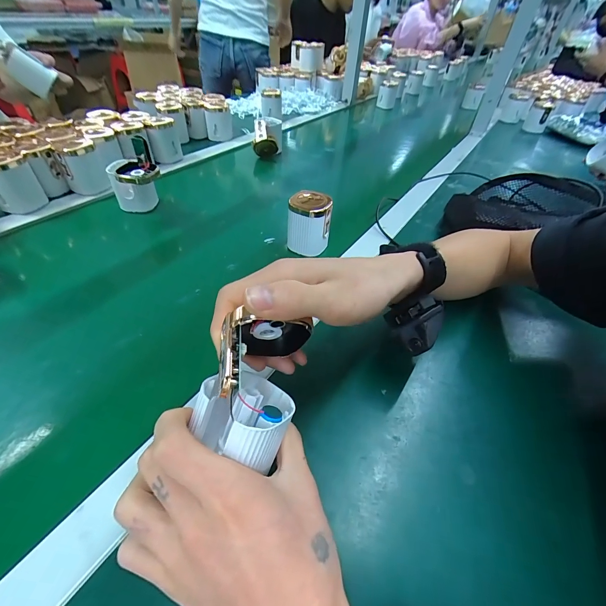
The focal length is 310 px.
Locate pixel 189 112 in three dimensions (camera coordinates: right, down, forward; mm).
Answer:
(-256, -429, 701)

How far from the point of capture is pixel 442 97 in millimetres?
1553

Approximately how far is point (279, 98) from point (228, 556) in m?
0.94

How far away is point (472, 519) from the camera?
225mm

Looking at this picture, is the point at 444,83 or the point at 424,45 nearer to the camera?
the point at 444,83

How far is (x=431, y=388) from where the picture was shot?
30.0 cm

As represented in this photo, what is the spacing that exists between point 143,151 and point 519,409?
1.856ft

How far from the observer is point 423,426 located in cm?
27.3

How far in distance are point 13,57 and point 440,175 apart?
0.84 meters

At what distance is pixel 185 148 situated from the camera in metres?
0.68

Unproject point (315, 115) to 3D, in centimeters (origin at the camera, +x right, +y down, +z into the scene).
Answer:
(3.6, -56.3, 93.5)

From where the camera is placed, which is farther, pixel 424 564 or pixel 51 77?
pixel 51 77

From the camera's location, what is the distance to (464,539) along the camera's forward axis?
8.55 inches

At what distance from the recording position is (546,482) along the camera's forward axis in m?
0.26

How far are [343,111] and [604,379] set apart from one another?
1.02 meters

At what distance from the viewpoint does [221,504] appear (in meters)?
0.15

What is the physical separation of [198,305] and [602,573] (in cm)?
40.4

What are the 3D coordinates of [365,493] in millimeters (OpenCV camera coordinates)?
(47, 143, 234)

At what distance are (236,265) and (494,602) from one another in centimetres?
39.5

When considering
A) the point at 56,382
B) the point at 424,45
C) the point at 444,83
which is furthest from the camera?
the point at 424,45

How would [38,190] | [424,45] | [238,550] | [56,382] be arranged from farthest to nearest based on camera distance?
[424,45] → [38,190] → [56,382] → [238,550]

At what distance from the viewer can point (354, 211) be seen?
3.996 ft

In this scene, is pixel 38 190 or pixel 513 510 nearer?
pixel 513 510
